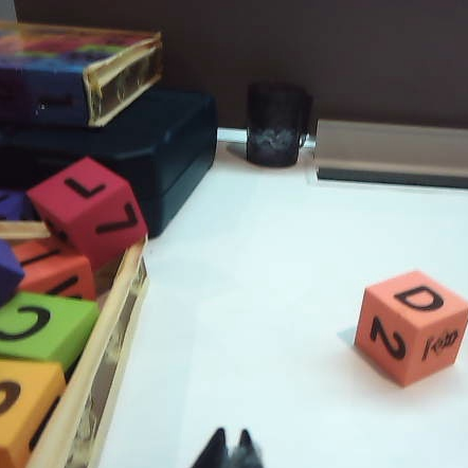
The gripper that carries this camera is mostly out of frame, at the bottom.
Looking at the image, does the wooden tray at (90, 393) sit to the right of the end effector?
No
The dark case at (132, 139) - right of the hand or not?
No
How far does the TCP still need to travel forward to reach the level of the wooden tray at (90, 393)? Measure in cm.
About 11.7 cm
Along the tool's pointing axis, how far past the tip is the dark case at (132, 139)? Measure in cm.
About 37.3 cm
